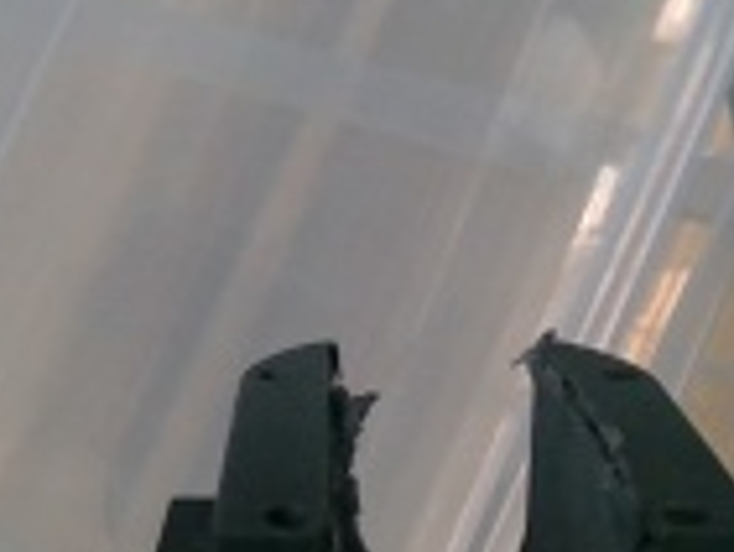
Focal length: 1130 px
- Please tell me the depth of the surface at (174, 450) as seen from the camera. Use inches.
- 12.4 in
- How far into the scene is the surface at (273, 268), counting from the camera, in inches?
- 12.5 in
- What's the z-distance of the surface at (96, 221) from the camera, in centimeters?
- 34.1 cm
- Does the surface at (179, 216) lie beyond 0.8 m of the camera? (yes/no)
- No
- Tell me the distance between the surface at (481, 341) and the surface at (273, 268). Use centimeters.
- 6.5 cm
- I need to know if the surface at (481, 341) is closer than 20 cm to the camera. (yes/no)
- No
